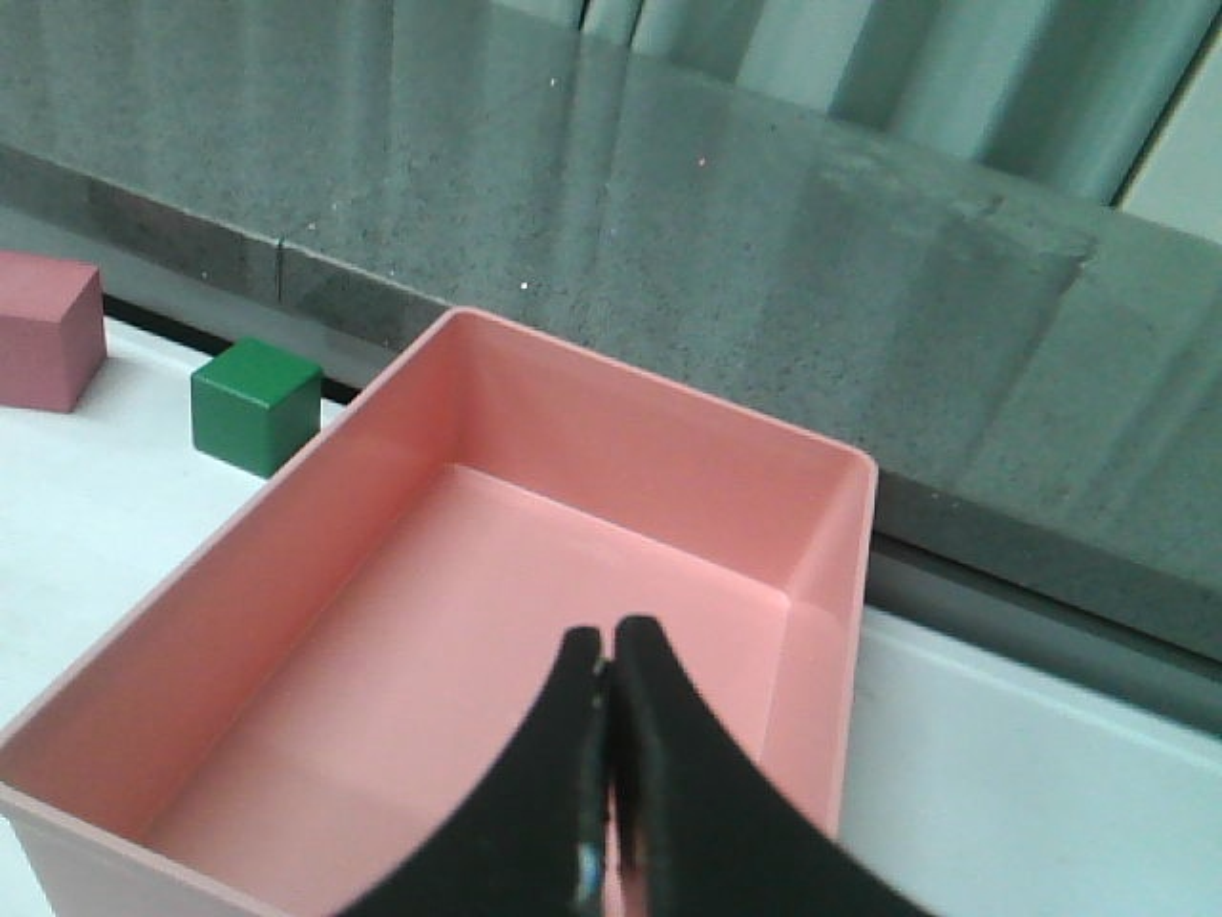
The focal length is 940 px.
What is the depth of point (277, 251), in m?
0.533
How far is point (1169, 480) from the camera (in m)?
0.559
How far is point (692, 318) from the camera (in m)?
0.582
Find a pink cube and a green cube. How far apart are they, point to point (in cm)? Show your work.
Pink cube: at (52, 339), depth ≈ 49.6 cm
Green cube: at (256, 396), depth ≈ 49.7 cm
Offset across the image ≈ 11.0 cm
Depth offset = 49.7 - 49.6 = 0.1 cm
Straight-line distance = sqrt(offset across the image^2 + depth offset^2) = sqrt(11.0^2 + 0.1^2) = 11.0 cm
